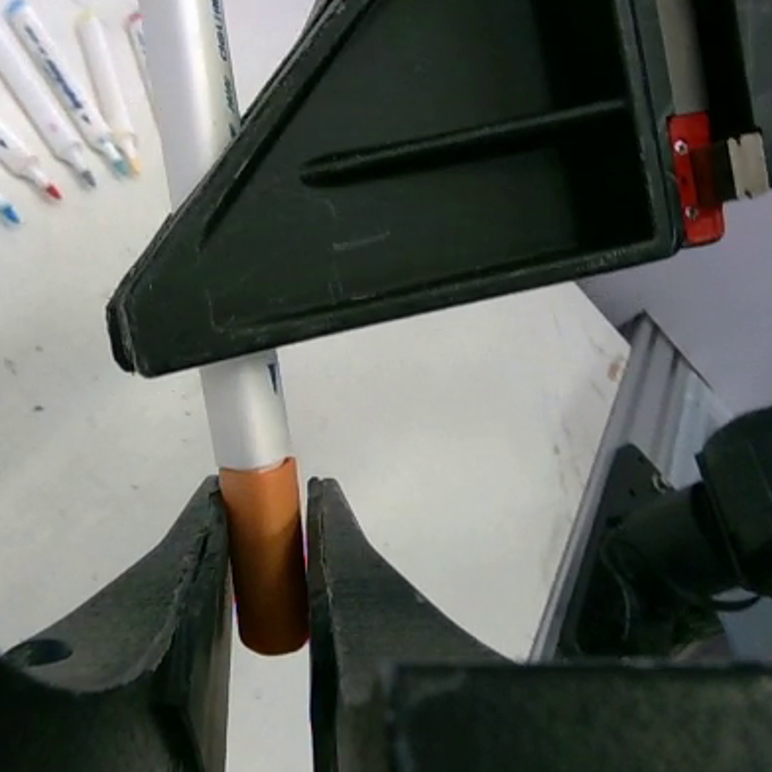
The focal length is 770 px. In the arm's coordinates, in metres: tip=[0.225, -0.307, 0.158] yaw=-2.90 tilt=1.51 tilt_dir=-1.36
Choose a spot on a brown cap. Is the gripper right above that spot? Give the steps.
Brown cap: at (264, 507)
Going straight down, the gripper lands at: (40, 682)
Error right in the image ≈ -0.015 m (measured parallel to the ground, though from here the point appears right of the landing spot)
Error up in the image ≈ -0.016 m (measured parallel to the ground, though from here the point appears above the landing spot)
Image right, in the arm's axes = (cos(yaw), sin(yaw)) = (cos(-2.90), sin(-2.90)) = (-0.971, -0.239)
Image up, in the arm's axes = (-sin(yaw), cos(yaw)) = (0.239, -0.971)
Move = error right × image right + error up × image up = -0.015 × (-0.971, -0.239) + (-0.016) × (0.239, -0.971) = (0.011, 0.019) m
New position = tip + move = (0.225, -0.307) + (0.011, 0.019) = (0.236, -0.288) m
Distance to move = √(0.011² + 0.019²) = 0.022 m
Lined up (within 0.02 m)? 0.022 ≥ 0.02, so no
